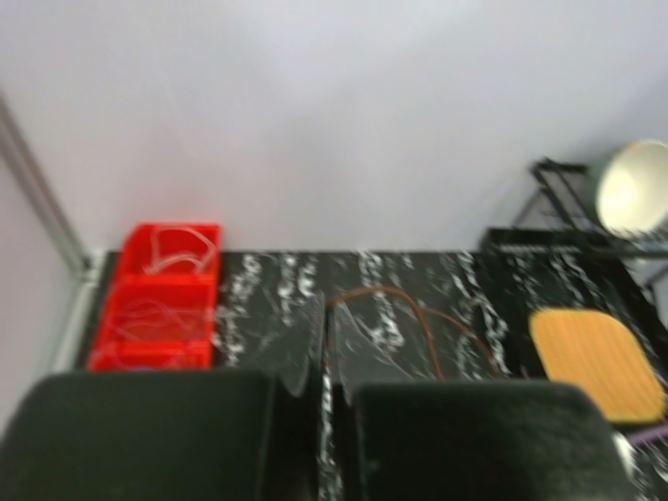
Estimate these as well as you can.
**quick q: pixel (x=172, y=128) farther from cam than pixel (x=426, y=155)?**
No.

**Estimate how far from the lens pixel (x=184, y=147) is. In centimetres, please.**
60.4 centimetres.

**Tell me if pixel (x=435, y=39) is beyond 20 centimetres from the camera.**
Yes.

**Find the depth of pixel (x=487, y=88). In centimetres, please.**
58.5 centimetres.

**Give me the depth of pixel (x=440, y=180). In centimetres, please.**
71.8 centimetres.

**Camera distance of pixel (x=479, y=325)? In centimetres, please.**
77.1 centimetres.

